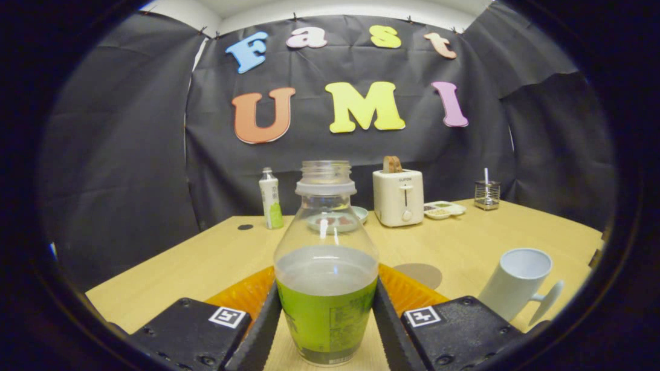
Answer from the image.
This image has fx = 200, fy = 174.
Query: closest to cam between the orange mat located at (245,291) and the point at (232,57)? Format: JSON
Result: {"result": "orange mat located at (245,291)"}
Query: Please compare the bottle located at (326,279) and the table located at (210,261) and say which is nearer to the camera. Format: JSON
Result: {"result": "bottle"}
Query: Guess how far the point at (350,71) is from the lens. I need it in inches. Format: JSON
Result: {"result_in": 31.4}
Query: What's nearer the camera in this picture, the point at (320,268) or the point at (287,203)? Format: JSON
Result: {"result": "point at (320,268)"}
Query: Between the bottle located at (326,279) and the orange mat located at (245,291), how far is it, in inches? Format: JSON
Result: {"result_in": 2.1}
Query: Camera distance of the point at (341,61), in inches? Format: JSON
Result: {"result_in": 31.3}
Query: Estimate the distance between the camera and the point at (461,117). I need it in inches. Format: JSON
Result: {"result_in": 30.3}
Query: Are the camera and the point at (231,196) more than 14 inches apart? Format: JSON
Result: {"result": true}
